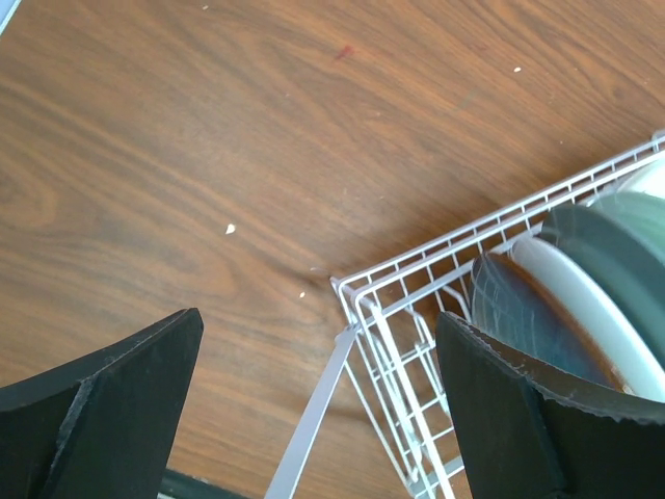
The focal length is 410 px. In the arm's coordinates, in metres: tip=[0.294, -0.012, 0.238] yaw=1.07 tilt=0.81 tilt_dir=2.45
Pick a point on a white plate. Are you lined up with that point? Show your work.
White plate: pixel (551, 267)
Spot straight below the gripper: (277, 267)
Offset right in the picture ≈ 0.164 m
Offset up in the picture ≈ 0.010 m
Picture right, in the arm's axes = (cos(yaw), sin(yaw)) = (cos(1.07), sin(1.07)) = (0.480, 0.877)
Picture up, in the arm's axes = (-sin(yaw), cos(yaw)) = (-0.877, 0.480)
Move = offset right × picture right + offset up × picture up = 0.164 × (0.480, 0.877) + 0.010 × (-0.877, 0.480) = (0.070, 0.149) m
Goal = tip + move = (0.294, -0.012) + (0.070, 0.149) = (0.364, 0.137) m
Length of the move = √(0.070² + 0.149²) = 0.165 m
Lined up (within 0.02 m)? 0.165 ≥ 0.02, so no
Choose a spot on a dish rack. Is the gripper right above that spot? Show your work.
Dish rack: pixel (393, 300)
Spot straight below the gripper: (277, 267)
Offset right in the picture ≈ 0.111 m
Offset up in the picture ≈ -0.034 m
Picture right, in the arm's axes = (cos(yaw), sin(yaw)) = (cos(1.07), sin(1.07)) = (0.480, 0.877)
Picture up, in the arm's axes = (-sin(yaw), cos(yaw)) = (-0.877, 0.480)
Move = offset right × picture right + offset up × picture up = 0.111 × (0.480, 0.877) + (-0.034) × (-0.877, 0.480) = (0.083, 0.081) m
Goal = tip + move = (0.294, -0.012) + (0.083, 0.081) = (0.377, 0.069) m
Length of the move = √(0.083² + 0.081²) = 0.116 m
Lined up (within 0.02 m)? 0.116 ≥ 0.02, so no
